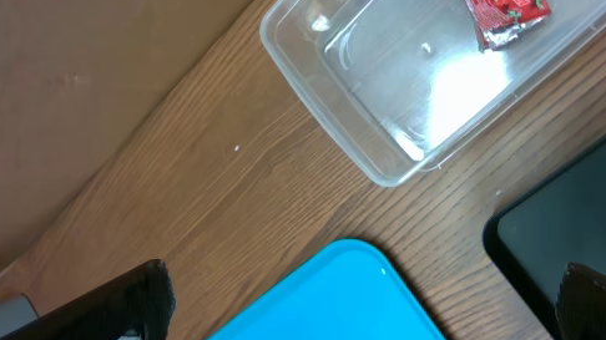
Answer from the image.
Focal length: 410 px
* **the red wrapper left/right of gripper:** right
* **the red wrapper distance from viewpoint (centimeters):** 34.9
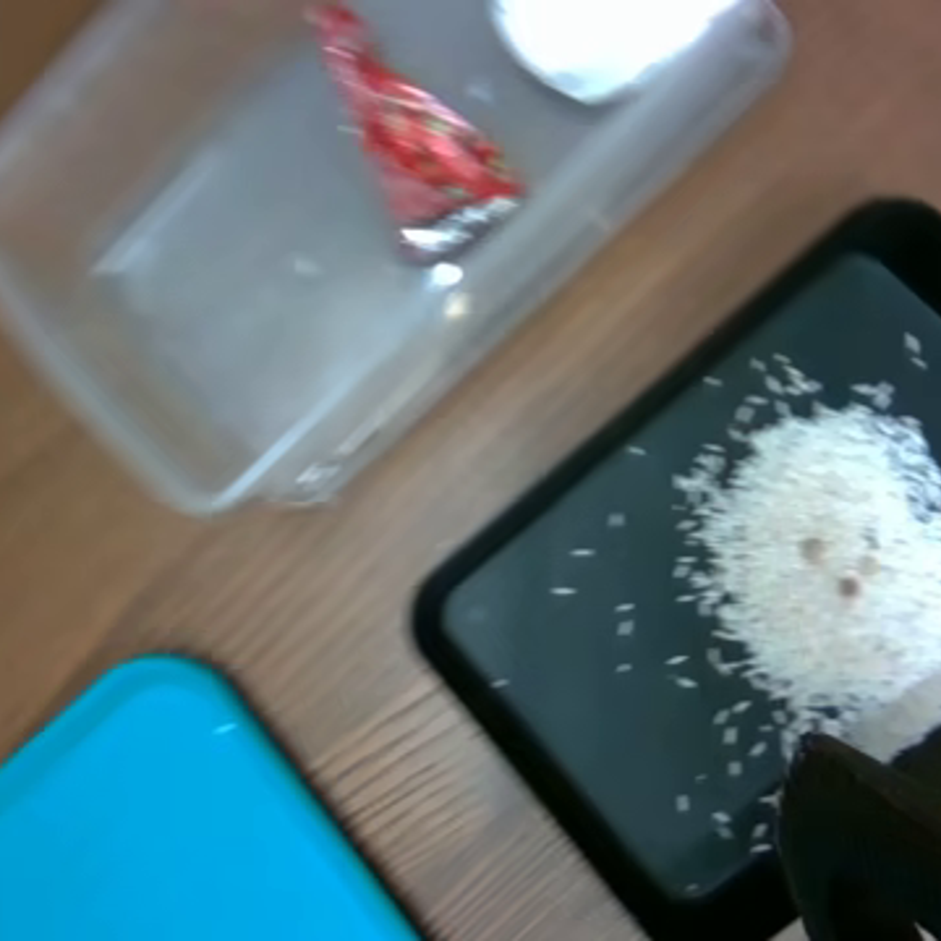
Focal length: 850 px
* **the red wrapper left/right of gripper:** right
* **the red wrapper distance from viewpoint (centimeters):** 38.3
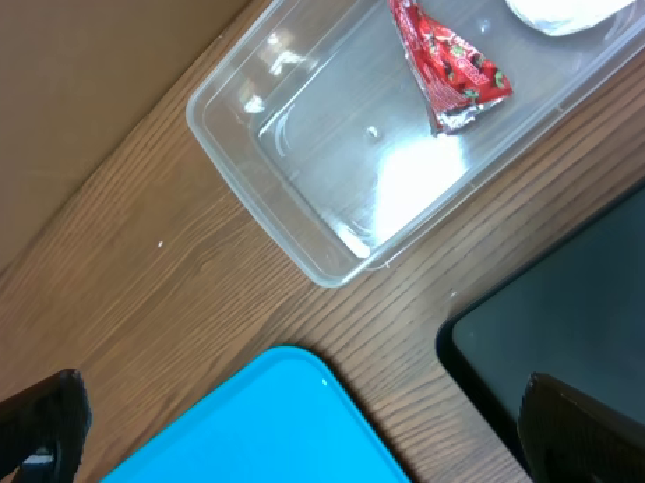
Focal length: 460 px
* **the red wrapper left/right of gripper:** right
* **the red wrapper distance from viewpoint (centimeters):** 34.9
